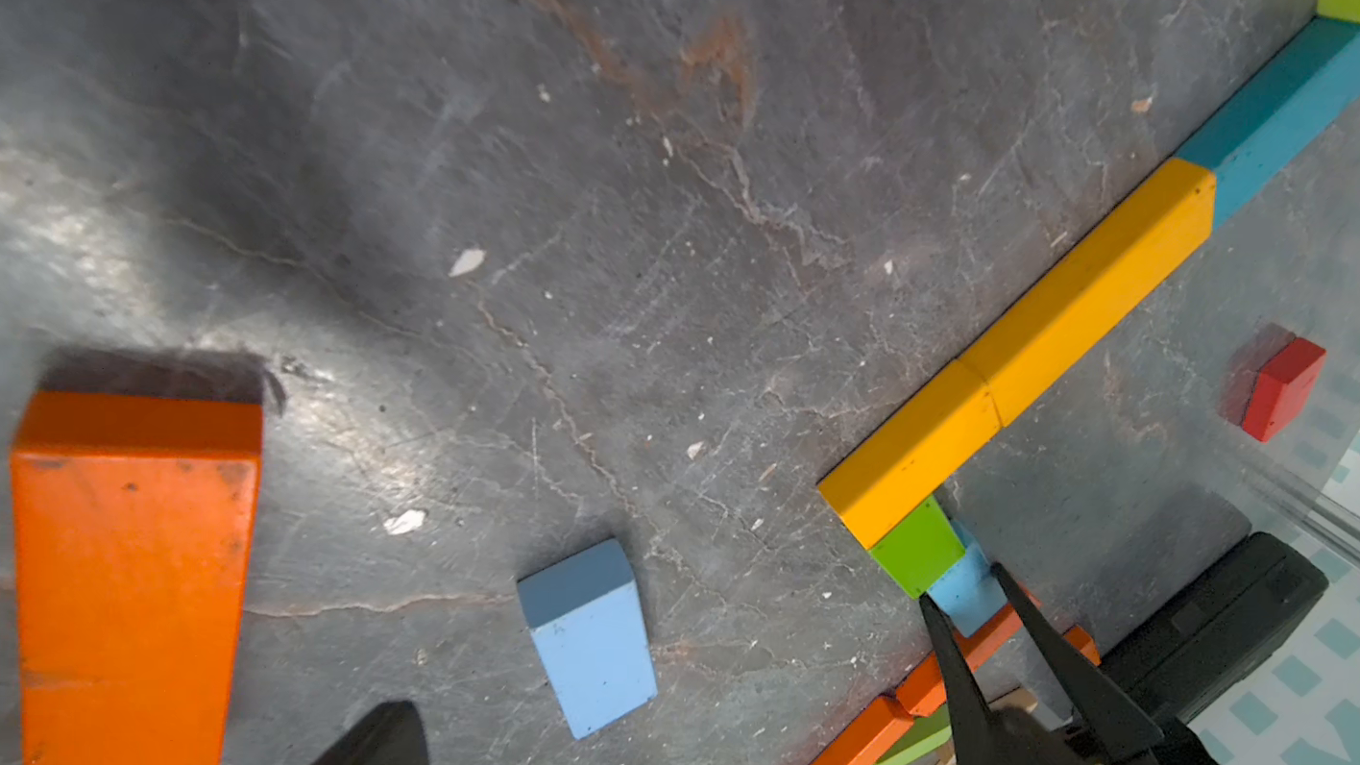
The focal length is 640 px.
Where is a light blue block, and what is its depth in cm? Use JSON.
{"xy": [583, 608], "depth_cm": 16.2}
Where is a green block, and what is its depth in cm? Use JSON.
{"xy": [922, 549], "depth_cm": 23.9}
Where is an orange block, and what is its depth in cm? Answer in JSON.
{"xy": [134, 477], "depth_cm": 9.5}
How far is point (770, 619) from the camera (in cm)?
24.6
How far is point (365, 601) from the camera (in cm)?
14.8
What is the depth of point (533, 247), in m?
0.121
